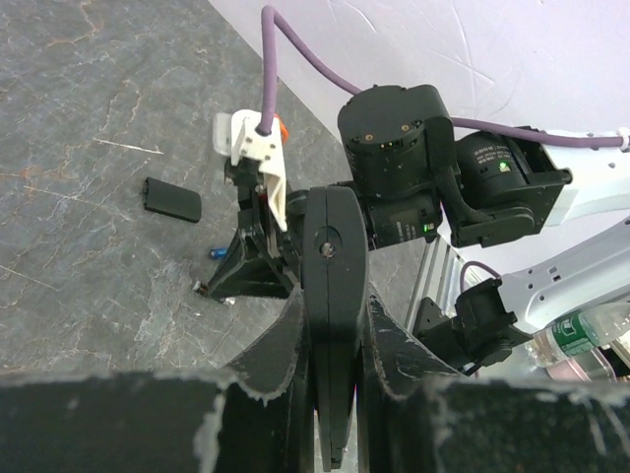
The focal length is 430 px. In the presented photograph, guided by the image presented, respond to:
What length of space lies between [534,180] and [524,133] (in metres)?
0.043

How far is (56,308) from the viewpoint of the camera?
0.320 meters

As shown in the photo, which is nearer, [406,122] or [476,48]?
[406,122]

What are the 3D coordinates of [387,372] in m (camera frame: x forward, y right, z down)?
(0.073, 0.013, 0.024)

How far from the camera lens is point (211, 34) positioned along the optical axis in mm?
667

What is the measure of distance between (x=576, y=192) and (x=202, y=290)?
12.81 inches

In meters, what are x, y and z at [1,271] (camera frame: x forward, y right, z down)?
(0.310, -0.219, 0.025)

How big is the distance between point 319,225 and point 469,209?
8.87 inches

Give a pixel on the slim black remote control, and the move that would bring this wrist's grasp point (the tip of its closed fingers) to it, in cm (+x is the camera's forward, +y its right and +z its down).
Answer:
(172,201), offset (28.7, -15.0, -5.4)

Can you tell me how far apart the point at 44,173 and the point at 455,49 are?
0.587 m

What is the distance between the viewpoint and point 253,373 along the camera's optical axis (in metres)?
0.074

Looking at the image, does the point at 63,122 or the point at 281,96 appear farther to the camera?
the point at 281,96

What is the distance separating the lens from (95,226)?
374 millimetres

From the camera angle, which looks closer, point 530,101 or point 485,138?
point 485,138

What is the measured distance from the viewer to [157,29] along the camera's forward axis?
58.4 cm

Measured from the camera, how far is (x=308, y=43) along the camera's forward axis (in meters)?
0.736

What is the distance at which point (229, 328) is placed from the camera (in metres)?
0.405

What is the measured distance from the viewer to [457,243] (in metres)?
0.307
